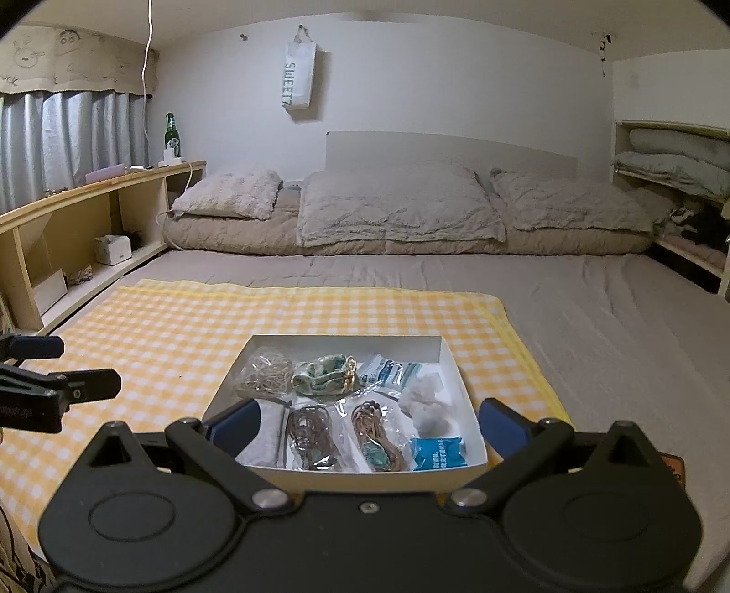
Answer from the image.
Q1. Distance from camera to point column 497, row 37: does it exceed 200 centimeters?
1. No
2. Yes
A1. 1

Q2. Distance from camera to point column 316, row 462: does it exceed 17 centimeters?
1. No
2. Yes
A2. 2

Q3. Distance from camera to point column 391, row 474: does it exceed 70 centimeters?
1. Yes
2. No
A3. 2

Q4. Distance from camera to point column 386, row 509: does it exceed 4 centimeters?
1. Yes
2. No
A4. 1

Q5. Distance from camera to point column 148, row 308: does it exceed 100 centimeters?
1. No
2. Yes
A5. 1

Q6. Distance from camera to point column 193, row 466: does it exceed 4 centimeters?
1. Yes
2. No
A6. 1

